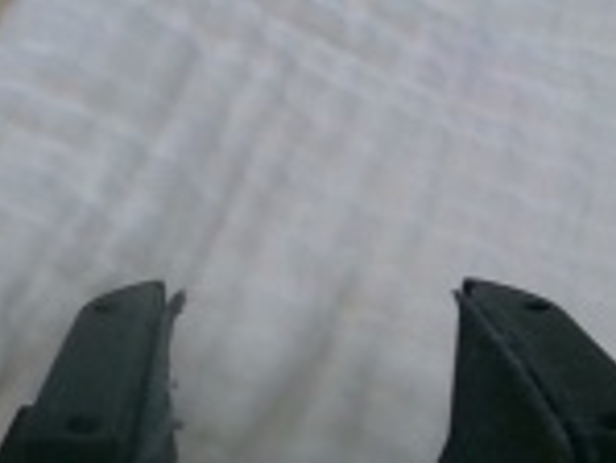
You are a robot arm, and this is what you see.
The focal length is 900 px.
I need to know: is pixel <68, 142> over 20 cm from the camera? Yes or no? no
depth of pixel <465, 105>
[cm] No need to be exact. 15 cm.
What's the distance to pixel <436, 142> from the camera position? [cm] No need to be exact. Roughly 15 cm.
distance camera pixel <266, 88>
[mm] Looks like 139 mm.
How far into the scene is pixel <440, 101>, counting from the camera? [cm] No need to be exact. I'd estimate 15 cm.
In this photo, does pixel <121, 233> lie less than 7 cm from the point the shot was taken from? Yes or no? no
